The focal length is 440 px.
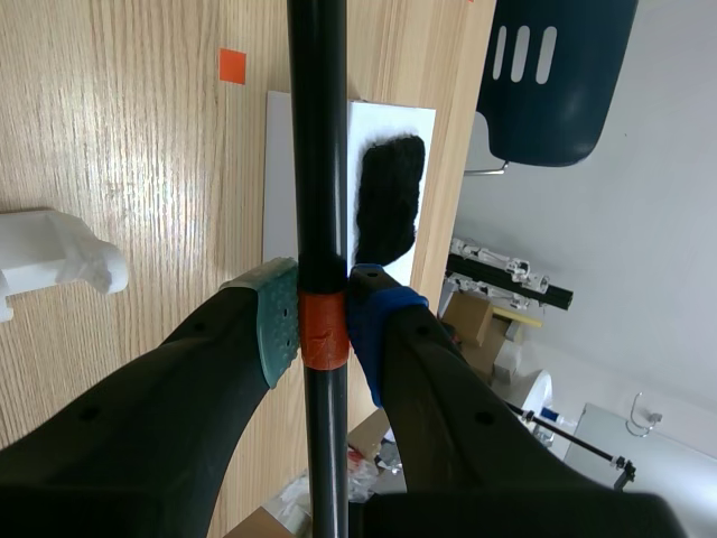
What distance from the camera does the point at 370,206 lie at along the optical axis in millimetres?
305

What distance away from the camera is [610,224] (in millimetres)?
1873

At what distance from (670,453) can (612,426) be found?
262mm

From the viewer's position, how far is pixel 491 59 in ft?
3.240

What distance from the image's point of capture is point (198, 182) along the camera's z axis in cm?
28.6

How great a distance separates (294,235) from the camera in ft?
1.054

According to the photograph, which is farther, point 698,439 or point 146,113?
point 698,439

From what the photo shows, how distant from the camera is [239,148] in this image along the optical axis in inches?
11.92

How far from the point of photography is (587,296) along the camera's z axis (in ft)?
6.755

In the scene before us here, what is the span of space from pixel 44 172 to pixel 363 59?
0.854 feet

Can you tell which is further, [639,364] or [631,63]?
[639,364]

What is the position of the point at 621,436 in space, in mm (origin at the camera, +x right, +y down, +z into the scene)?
(1295, 864, 2194)

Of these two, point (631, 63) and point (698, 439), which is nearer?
point (631, 63)

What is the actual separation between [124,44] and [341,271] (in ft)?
0.648

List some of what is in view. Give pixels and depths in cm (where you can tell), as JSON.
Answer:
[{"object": "short orange-red band", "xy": [319, 327]}, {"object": "white box", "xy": [280, 168], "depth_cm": 31.4}]

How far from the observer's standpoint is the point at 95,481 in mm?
53

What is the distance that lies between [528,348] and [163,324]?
236.0 centimetres

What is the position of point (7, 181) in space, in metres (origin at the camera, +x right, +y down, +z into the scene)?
(-0.169, -0.040, 0.204)
